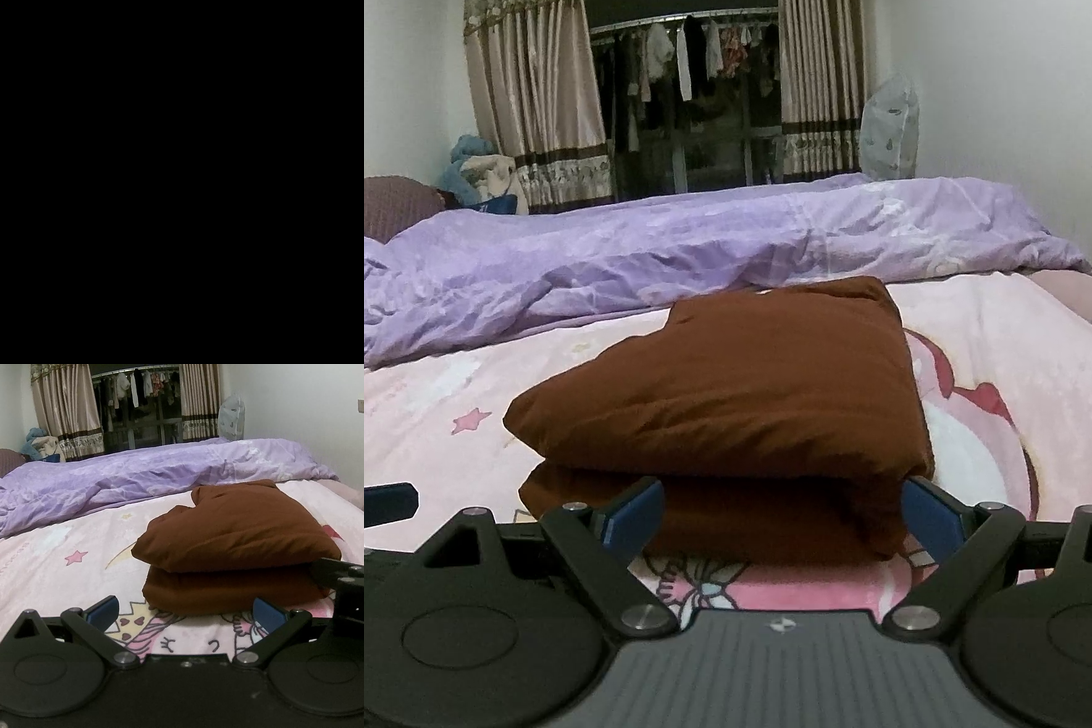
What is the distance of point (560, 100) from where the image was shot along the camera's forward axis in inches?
85.68

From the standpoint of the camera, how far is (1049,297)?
0.57 meters

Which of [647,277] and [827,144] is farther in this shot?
[827,144]

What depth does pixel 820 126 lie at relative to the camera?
2397 millimetres

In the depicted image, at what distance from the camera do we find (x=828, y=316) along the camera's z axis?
1.119ft

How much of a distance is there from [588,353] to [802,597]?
438mm

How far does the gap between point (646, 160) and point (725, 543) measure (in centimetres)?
352.2

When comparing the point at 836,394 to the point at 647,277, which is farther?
the point at 647,277

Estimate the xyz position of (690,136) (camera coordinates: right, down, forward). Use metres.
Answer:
(-0.316, -1.702, 3.172)

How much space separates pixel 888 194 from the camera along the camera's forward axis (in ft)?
2.92

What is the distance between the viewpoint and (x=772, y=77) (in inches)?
113.45

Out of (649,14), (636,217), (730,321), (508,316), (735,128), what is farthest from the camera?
(735,128)

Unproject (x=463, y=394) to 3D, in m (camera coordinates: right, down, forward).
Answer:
(-0.349, 0.037, 0.535)

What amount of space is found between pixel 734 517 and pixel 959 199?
0.92m

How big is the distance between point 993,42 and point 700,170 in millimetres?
2450

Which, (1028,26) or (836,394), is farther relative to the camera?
(1028,26)

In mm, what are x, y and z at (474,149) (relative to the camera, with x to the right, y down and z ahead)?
(-1574, -1284, 2272)

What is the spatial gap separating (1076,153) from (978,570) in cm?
164.7

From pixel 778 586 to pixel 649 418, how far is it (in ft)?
0.40

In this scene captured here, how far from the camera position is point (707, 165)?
132.42 inches

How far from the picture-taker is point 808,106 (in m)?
2.35

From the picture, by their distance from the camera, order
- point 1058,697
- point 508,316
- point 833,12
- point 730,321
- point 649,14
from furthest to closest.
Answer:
point 649,14
point 833,12
point 508,316
point 730,321
point 1058,697

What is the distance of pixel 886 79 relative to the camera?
7.533 feet
